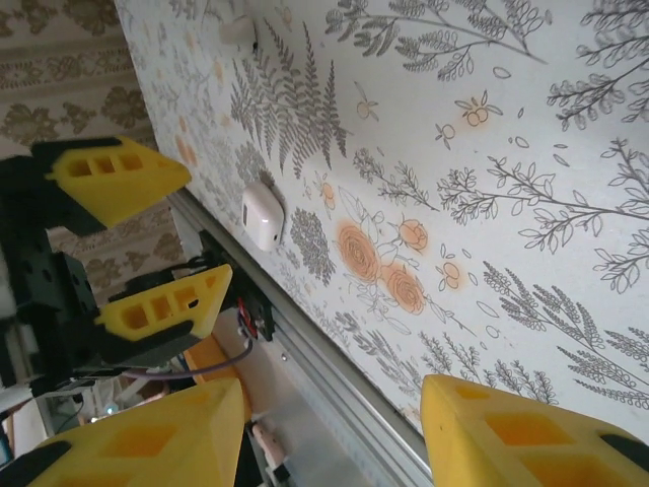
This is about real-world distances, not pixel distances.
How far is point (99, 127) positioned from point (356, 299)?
580 mm

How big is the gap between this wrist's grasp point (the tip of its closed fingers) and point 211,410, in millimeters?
31

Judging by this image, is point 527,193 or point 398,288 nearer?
point 527,193

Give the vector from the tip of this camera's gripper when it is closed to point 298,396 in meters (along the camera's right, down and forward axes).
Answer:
(-0.038, 0.159, 0.410)

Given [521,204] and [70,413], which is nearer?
[521,204]

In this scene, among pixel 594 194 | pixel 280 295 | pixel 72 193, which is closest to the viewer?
pixel 594 194

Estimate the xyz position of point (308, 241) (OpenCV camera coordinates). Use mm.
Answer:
(-14, -1, 300)

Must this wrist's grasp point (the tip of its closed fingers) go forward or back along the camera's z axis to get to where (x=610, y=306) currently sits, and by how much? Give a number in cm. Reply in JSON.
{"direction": "forward", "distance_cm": 3.5}

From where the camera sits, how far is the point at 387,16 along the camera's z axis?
0.158 metres

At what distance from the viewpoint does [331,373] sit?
37.7 centimetres

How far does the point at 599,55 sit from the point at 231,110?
0.277 metres

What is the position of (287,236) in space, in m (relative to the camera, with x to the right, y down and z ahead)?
(-0.033, -0.005, 0.332)

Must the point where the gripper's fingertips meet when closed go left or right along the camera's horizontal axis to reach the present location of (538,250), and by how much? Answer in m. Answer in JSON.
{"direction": "right", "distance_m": 0.075}

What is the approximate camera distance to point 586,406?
5.93 inches

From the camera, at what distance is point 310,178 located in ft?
0.858

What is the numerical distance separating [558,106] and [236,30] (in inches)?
7.93

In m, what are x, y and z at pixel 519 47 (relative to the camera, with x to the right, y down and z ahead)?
(0.059, -0.060, 0.121)

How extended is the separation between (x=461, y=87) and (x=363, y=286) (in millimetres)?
145

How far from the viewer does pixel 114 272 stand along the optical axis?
75.3cm

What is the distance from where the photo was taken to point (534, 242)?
142 mm

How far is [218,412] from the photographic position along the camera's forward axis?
0.075 m

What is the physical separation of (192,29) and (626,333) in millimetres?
361

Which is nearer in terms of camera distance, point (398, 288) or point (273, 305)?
point (398, 288)

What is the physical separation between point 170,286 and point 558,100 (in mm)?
168

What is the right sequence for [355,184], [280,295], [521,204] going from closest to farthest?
[521,204] < [355,184] < [280,295]

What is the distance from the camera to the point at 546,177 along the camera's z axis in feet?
0.425

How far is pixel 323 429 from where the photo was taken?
46.6 cm
